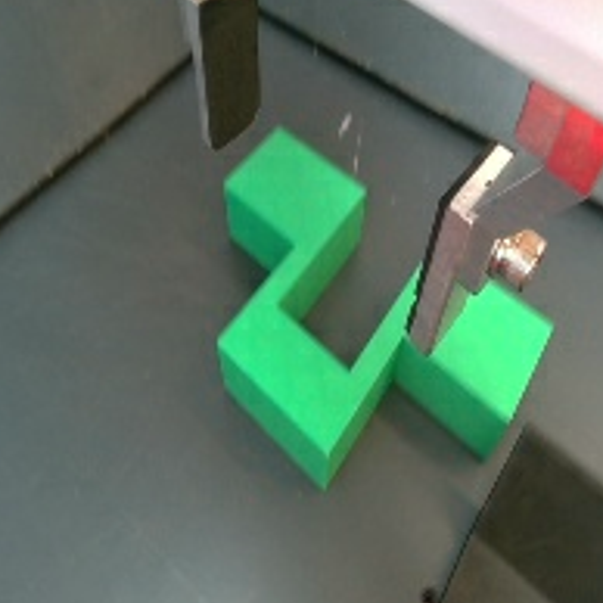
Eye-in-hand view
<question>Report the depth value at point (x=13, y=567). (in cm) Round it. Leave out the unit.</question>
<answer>19</answer>
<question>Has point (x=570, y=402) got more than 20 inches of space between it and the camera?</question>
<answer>No.</answer>
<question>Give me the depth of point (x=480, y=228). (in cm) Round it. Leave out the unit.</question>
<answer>11</answer>
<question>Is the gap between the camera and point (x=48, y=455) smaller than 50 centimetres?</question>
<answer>Yes.</answer>
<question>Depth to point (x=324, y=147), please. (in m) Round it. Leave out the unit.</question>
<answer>0.31</answer>
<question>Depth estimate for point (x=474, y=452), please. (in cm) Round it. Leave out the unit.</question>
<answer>22</answer>
